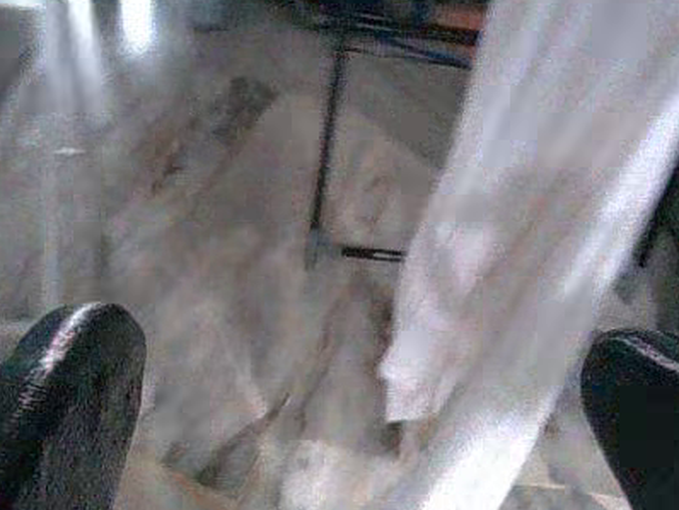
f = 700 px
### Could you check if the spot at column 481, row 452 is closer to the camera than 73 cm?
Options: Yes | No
Yes

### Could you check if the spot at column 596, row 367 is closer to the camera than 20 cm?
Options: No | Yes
Yes

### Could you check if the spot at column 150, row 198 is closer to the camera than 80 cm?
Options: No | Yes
No

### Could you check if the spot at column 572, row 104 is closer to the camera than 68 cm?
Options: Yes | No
Yes

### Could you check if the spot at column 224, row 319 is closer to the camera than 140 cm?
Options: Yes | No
Yes

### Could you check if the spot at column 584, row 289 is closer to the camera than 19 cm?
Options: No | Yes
No

